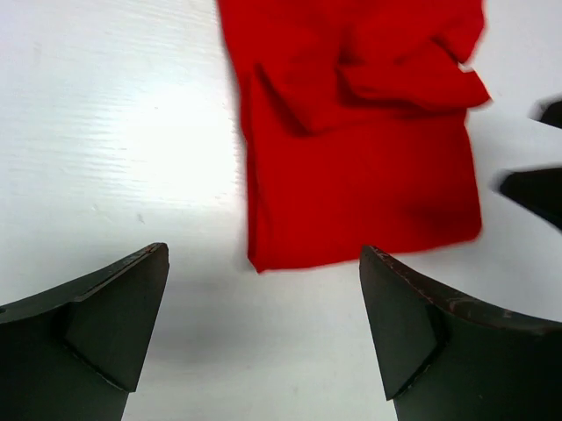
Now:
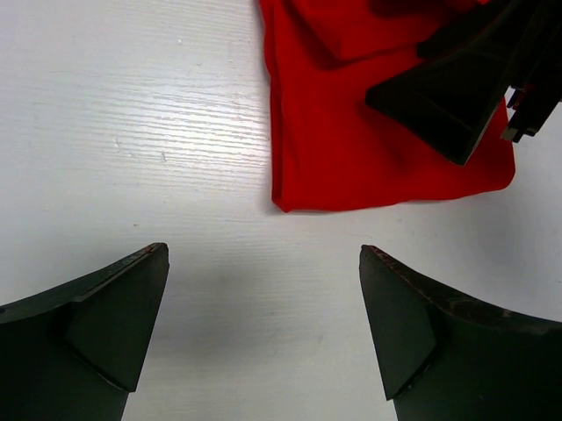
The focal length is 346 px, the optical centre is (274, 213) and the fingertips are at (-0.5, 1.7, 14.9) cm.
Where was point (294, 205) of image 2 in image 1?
[269, 261]
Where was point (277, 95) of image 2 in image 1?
[252, 158]
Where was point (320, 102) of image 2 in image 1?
[294, 164]
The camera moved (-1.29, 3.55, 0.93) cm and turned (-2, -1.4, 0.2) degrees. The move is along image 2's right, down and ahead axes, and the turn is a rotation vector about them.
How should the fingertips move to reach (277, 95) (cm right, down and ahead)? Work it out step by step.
Same point in image 1: (252, 158)
Lens distortion: small
Corrected for the turn = (252, 158) rotated by (2, 1.4, -0.2) degrees = (260, 146)
Shift in y = 146 − 95 = 51 px
Pixels from centre = 146 − 213 = -67 px
Depth = (focal length × move down − pixels from centre × move ahead) ÷ shift = (346 × 3.55 − (-67) × 0.93) ÷ 51 = (1228.3 − (-62.31)) ÷ 51 = 1290.61 ÷ 51 = 25.3 cm
Right of the camera = (x − centre x) × depth ÷ focal length = (277 − 274) × 25.3 ÷ 346 = 0.2 cm
Down from the camera = (y − centre y) × depth ÷ focal length = (95 − 213) × 25.3 ÷ 346 = -8.6 cm
Offset = (right, down, depth) − fingertips = (0.2, -8.6, 25.3) − (-0.5, 1.7, 14.9) = (0.7, -10.3, 10.4) cm
Between the fingers? no
